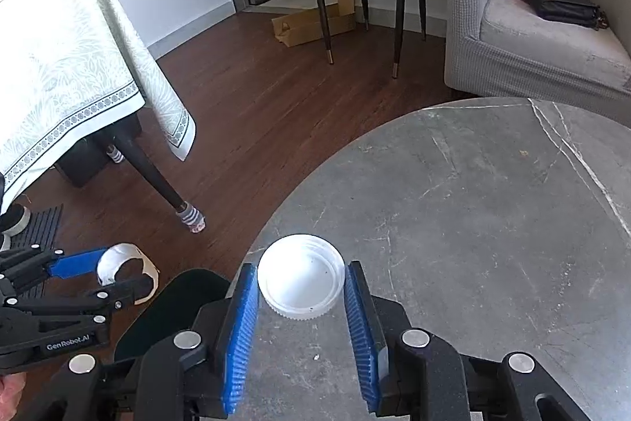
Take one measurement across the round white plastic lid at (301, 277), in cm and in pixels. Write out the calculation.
Physical size ~ 3.1 cm
Opposite edges: (301, 234), (301, 320)
Size in the image = 320 - 234 = 86 px
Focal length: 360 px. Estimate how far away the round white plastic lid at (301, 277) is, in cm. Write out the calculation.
Depth = focal length * physical size / size in the image = 360 * 3.1 / 86 = 13.0 cm
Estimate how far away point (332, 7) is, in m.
1.699
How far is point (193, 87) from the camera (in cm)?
152.4
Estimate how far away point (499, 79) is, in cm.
90.2
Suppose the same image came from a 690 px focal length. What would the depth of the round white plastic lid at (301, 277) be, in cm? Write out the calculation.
Depth = focal length * physical size / size in the image = 690 * 3.1 / 86 = 24.9 cm
